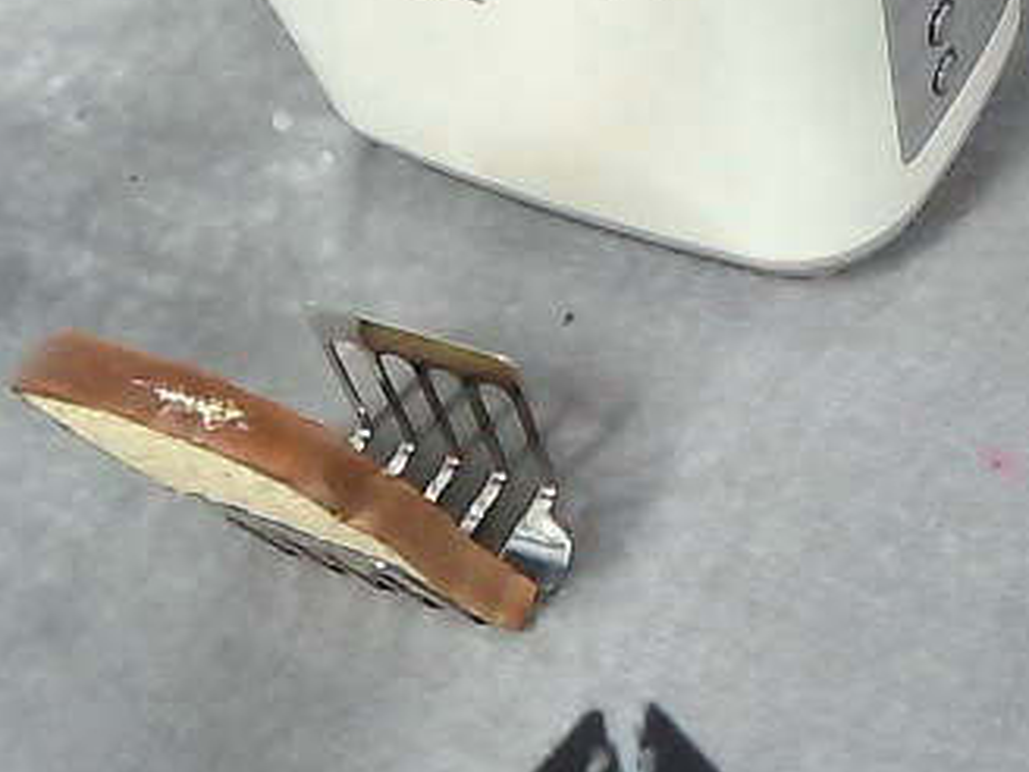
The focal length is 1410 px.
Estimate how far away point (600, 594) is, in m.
0.450
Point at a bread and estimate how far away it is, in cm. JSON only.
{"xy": [183, 428], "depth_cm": 33.7}
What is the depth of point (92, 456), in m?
0.529
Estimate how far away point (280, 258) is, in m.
0.552
